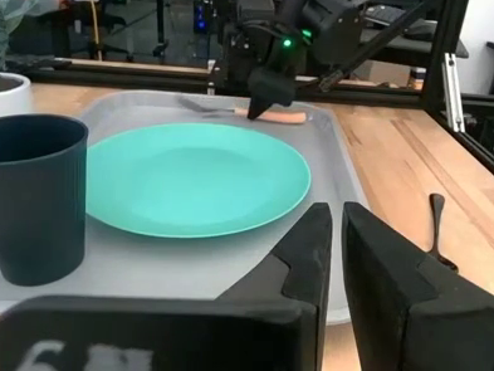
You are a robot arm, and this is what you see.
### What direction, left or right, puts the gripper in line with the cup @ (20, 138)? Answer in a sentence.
Relative to the end effector, the cup @ (20, 138) falls on the left.

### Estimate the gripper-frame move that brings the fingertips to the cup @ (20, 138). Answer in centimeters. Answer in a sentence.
In the end effector's own frame, reaching the cup @ (20, 138) takes a move of 21.3 cm left, 3.8 cm down and 18.3 cm forward.

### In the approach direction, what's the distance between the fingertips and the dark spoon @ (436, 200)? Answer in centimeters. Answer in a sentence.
The fingertips would draw level with the dark spoon @ (436, 200) after a forward move of 32.5 cm.

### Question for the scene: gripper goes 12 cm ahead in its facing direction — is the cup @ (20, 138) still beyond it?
yes

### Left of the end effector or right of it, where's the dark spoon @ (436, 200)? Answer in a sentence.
In the photo, the dark spoon @ (436, 200) is found to the right of the gripper.

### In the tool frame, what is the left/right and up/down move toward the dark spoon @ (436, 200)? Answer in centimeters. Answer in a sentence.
The in-plane displacement from the gripper axis to the dark spoon @ (436, 200) amounts to 15.1 cm right and 16.0 cm down.

